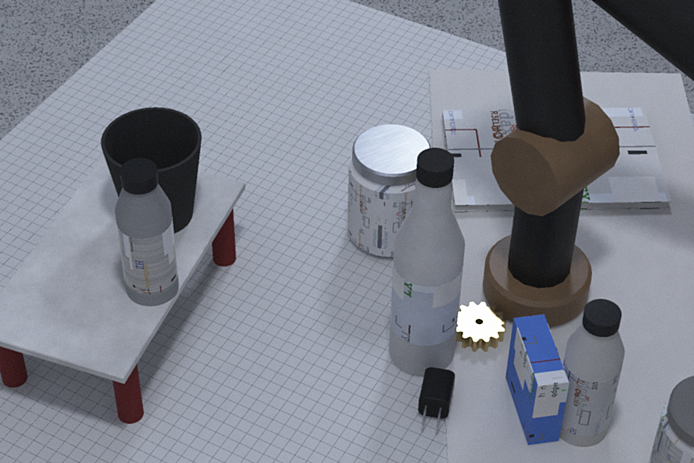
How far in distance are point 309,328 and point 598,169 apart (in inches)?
12.00

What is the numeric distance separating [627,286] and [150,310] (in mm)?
458

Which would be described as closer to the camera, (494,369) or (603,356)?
(603,356)

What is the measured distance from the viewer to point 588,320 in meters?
1.15

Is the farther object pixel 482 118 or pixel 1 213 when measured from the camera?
pixel 482 118

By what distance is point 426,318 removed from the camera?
1.24 metres

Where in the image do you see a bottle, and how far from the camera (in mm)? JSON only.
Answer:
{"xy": [592, 374], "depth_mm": 1172}

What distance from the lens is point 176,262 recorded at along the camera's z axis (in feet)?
4.05

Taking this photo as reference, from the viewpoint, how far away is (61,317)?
1.23 metres

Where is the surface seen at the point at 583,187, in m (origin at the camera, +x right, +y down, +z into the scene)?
(0.203, -0.038, 1.240)

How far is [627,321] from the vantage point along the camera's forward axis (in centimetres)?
134.3

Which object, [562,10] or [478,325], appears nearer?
[562,10]

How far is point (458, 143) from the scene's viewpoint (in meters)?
1.51

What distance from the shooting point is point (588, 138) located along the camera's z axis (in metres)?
1.22

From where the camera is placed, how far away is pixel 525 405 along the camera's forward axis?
122.9 centimetres

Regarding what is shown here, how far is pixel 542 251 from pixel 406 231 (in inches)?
6.21

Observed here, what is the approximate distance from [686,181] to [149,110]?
1.849 feet

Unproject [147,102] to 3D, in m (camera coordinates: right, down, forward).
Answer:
(-0.217, -0.141, 1.569)
